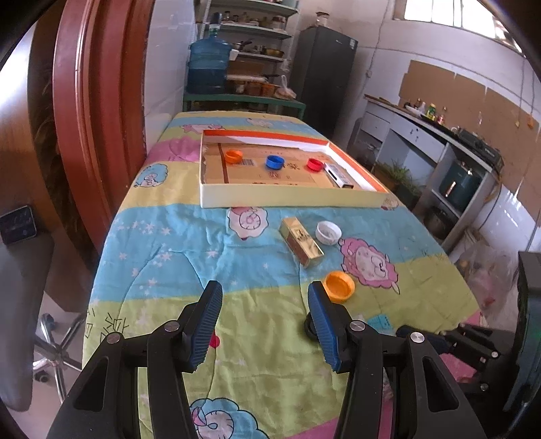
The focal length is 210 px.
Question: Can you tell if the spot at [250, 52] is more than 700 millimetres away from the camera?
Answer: Yes

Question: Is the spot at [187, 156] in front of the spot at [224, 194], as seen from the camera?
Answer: No

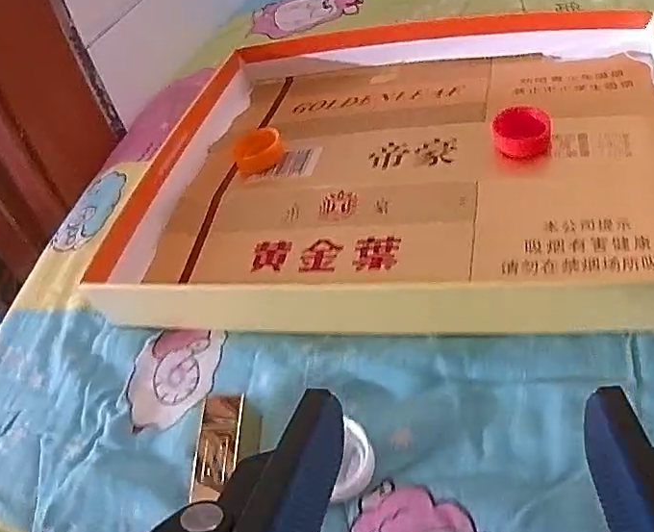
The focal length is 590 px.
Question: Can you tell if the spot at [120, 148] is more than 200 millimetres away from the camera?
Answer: Yes

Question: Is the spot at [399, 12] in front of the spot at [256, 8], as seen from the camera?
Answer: Yes

